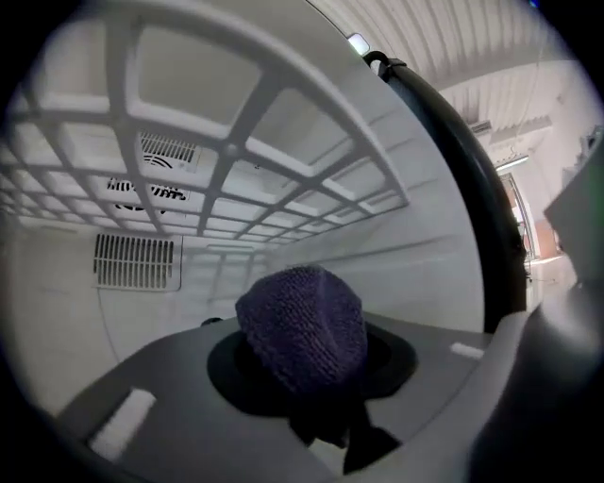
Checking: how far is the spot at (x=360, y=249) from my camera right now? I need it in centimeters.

9.7 centimeters

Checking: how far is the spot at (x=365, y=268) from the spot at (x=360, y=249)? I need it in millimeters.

14 millimeters

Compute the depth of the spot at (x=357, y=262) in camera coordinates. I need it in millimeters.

97 millimeters

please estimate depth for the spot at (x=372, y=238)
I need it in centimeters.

9.2 centimeters

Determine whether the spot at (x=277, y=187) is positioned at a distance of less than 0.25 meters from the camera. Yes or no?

Yes

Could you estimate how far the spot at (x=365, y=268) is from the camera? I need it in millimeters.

93 millimeters

